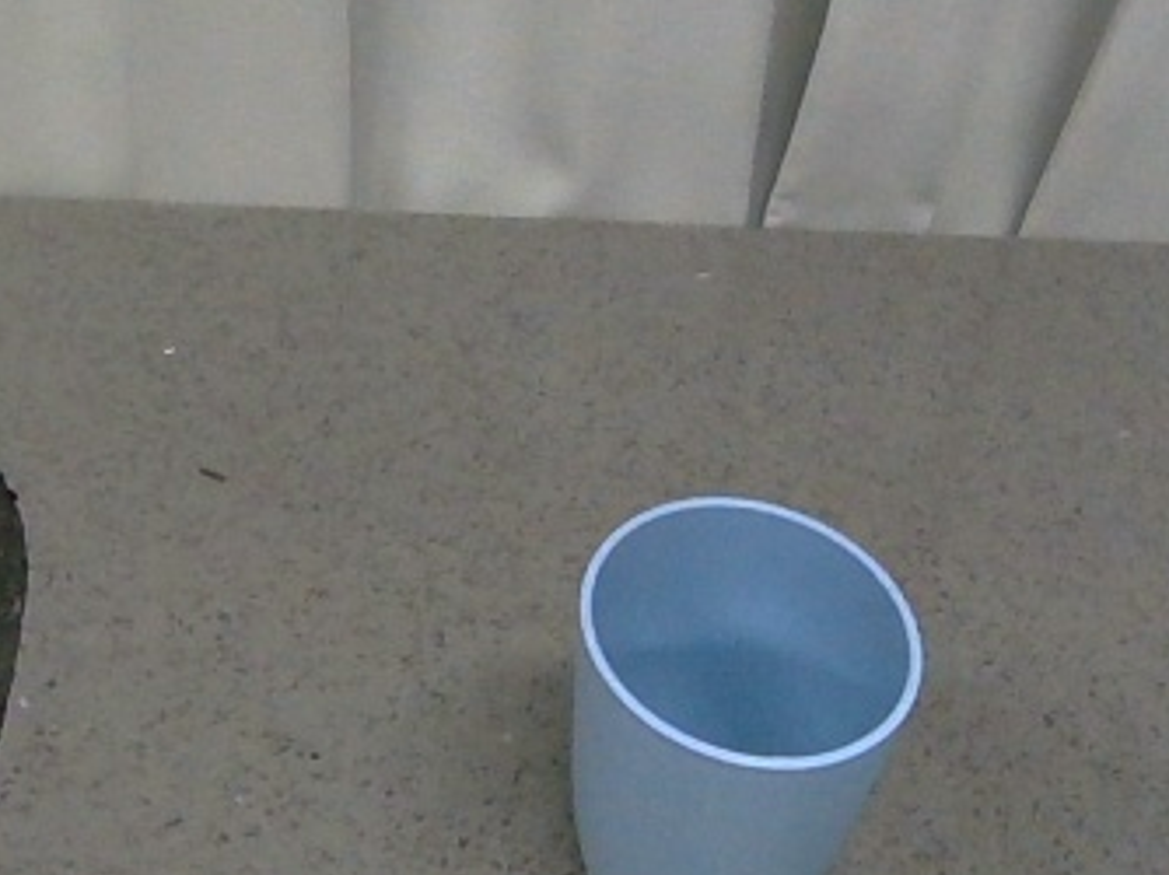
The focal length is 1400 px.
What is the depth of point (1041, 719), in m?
0.434
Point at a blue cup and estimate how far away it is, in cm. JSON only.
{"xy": [743, 642], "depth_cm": 37.1}
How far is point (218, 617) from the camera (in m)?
0.448
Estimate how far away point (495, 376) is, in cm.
56.0
